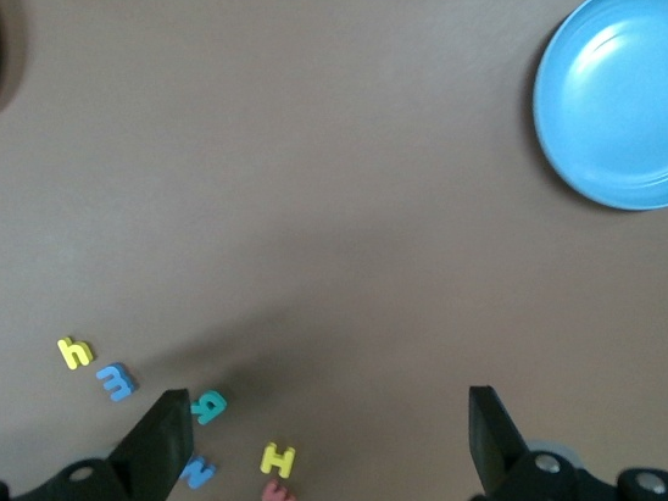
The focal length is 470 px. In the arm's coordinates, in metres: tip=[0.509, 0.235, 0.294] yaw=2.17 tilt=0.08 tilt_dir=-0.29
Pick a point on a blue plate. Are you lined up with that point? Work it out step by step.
Blue plate: at (643, 89)
Going straight down, the gripper lands at: (367, 233)
Gap right in the picture: about 0.248 m
Gap up in the picture: about 0.131 m
Picture right, in the arm's axes = (cos(yaw), sin(yaw)) = (cos(2.17), sin(2.17)) = (-0.564, 0.826)
Picture up, in the arm's axes = (-sin(yaw), cos(yaw)) = (-0.826, -0.564)
Move = gap right * picture right + gap up * picture up = 0.248 * (-0.564, 0.826) + 0.131 * (-0.826, -0.564) = (-0.248, 0.131) m
New position = tip + move = (0.509, 0.235) + (-0.248, 0.131) = (0.261, 0.366) m
Length of the move = sqrt((-0.248)^2 + 0.131^2) = 0.280 m
Lined up (within 0.02 m)? 0.280 >= 0.02, so no
